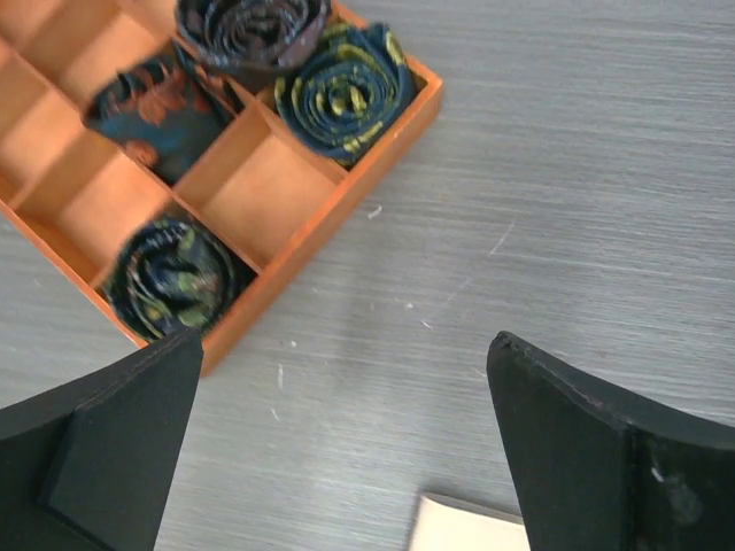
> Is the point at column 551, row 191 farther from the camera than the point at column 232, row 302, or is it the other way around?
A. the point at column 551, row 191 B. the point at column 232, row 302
A
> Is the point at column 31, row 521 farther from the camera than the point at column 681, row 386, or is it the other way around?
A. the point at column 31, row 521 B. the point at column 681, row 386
B
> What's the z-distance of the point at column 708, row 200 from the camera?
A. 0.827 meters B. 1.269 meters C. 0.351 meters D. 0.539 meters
C
